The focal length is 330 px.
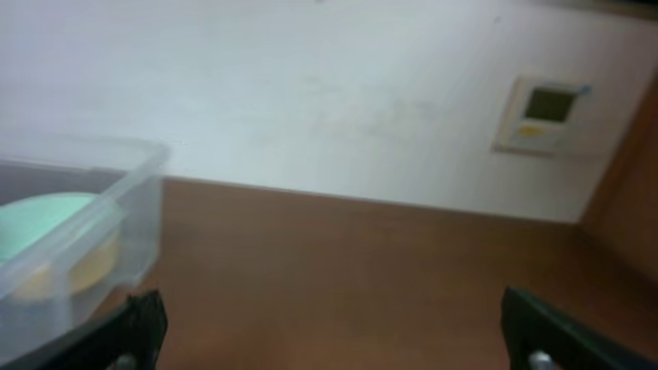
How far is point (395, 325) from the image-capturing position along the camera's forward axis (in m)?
0.362

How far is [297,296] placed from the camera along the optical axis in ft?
1.257

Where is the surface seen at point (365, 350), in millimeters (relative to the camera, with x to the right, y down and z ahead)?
(39, 165, 328)

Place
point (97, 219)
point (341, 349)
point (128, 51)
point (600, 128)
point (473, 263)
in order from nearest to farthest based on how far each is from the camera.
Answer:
1. point (97, 219)
2. point (341, 349)
3. point (473, 263)
4. point (128, 51)
5. point (600, 128)

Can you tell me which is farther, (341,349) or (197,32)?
(197,32)

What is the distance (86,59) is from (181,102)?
6.30 inches

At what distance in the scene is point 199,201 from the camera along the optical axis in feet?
1.805

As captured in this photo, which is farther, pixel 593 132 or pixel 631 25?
pixel 593 132

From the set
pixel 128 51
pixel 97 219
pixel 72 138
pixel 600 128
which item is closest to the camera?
pixel 97 219

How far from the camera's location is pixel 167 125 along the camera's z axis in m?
0.585

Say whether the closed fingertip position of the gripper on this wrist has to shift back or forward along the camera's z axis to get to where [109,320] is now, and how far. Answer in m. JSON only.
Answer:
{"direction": "back", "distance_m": 0.020}

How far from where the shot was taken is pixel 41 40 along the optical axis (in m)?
0.529

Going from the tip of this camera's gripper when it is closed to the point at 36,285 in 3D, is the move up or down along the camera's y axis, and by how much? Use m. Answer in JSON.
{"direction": "down", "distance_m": 0.032}

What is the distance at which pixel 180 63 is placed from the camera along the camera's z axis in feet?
1.789

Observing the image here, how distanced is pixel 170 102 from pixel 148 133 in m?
0.072

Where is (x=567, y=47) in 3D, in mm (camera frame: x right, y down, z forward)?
(393, -222, 539)

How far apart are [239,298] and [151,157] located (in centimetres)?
17.8

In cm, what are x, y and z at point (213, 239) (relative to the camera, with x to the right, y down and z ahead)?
(-15.5, 7.8, 45.9)

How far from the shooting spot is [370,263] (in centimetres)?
46.1

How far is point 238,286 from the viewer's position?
0.384m

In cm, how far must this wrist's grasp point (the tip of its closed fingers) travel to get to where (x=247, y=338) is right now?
26.6

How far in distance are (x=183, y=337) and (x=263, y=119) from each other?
37.4 centimetres

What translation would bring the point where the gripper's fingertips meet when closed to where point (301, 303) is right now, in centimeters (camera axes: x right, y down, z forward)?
(-2.7, 10.0, 27.9)

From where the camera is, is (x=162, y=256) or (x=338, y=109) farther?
(x=338, y=109)

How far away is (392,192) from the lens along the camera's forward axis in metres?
0.639

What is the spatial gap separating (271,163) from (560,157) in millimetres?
534

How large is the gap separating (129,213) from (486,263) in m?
0.475
